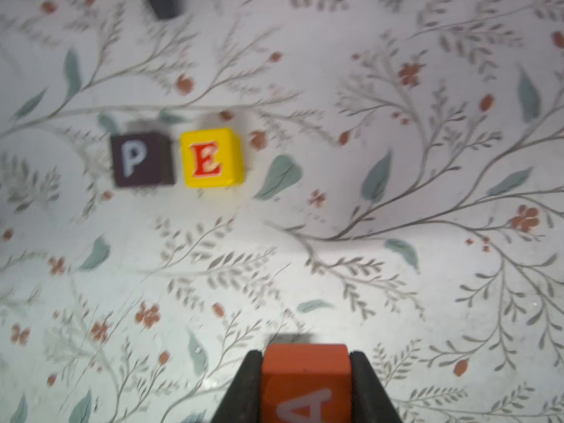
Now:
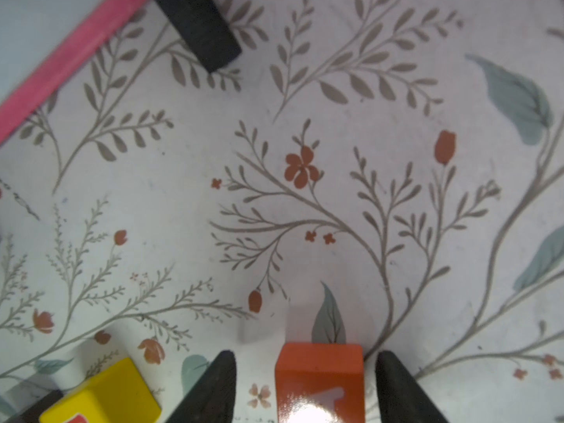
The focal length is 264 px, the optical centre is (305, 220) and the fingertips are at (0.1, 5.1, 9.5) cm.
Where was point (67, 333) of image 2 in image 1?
[200, 100]
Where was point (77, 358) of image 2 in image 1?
[198, 121]
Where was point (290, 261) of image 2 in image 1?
[376, 124]
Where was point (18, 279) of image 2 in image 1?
[181, 46]
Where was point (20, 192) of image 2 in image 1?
out of view
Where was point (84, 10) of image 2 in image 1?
out of view
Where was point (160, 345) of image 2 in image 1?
[266, 139]
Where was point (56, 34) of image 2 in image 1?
out of view
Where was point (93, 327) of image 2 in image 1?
[222, 105]
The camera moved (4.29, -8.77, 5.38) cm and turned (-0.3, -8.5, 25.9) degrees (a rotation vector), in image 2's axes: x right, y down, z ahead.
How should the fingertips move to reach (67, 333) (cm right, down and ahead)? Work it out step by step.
Same point in image 1: (200, 100)
Lens distortion: small, but non-square pixels can throw off triangulation
Depth ≈ 11.9 cm
Right of the camera ≈ -10.8 cm
Down from the camera ≈ 4.8 cm
From the fingertips = (right, down, depth) − fingertips = (-10.8, 4.8, 11.9) − (0.1, 5.1, 9.5) = (-10.9, -0.3, 2.4) cm
Would closing now pinch that exact spot? no
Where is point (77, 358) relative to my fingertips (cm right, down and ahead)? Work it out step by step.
Same point in image 1: (198, 121)
Lens distortion: small, but non-square pixels can throw off triangulation
Depth ≈ 12.0 cm
Right of the camera ≈ -10.4 cm
Down from the camera ≈ 5.9 cm
From the fingertips = (right, down, depth) − fingertips = (-10.4, 5.9, 12.0) − (0.1, 5.1, 9.5) = (-10.5, 0.8, 2.5) cm
Would closing now pinch that exact spot? no
